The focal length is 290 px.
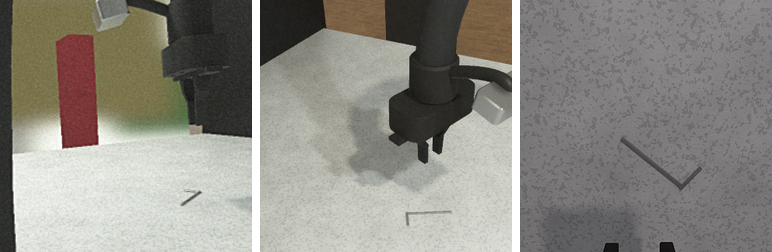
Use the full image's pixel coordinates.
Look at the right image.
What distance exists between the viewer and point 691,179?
23.3cm

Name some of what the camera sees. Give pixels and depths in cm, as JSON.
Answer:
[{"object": "hex key", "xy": [659, 168], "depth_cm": 23.1}]

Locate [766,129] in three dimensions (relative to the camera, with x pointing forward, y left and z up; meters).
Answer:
(0.226, -0.093, -0.003)

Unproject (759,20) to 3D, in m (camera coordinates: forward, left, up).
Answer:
(0.204, -0.080, 0.074)

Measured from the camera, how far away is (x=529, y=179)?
0.778ft

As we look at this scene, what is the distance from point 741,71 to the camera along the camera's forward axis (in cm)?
21.4

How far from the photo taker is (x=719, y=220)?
0.25m

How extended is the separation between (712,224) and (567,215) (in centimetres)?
12.2

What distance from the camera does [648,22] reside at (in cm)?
20.5

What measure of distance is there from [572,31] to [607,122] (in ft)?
0.23

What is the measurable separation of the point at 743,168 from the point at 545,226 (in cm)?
17.2

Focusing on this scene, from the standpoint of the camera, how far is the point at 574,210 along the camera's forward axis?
244 mm

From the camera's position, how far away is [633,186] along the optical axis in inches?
9.39

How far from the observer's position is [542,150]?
23.0 cm

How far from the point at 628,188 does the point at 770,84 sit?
13.6cm
